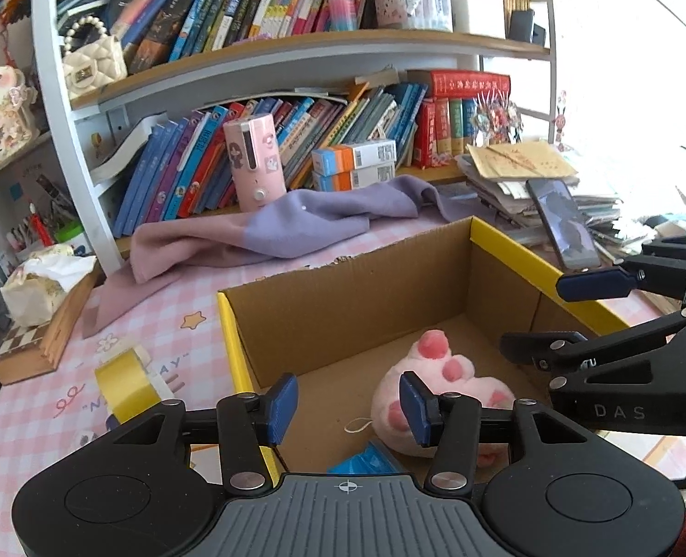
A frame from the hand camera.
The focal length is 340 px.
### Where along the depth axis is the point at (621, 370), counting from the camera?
Approximately 8.5 cm.

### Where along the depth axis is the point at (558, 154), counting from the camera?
Approximately 51.5 cm.

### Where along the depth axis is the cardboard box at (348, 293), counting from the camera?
Approximately 29.5 cm.

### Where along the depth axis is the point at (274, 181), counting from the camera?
Approximately 55.1 cm.

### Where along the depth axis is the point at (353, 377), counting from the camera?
Approximately 31.9 cm.

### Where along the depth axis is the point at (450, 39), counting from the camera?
Approximately 48.3 cm.

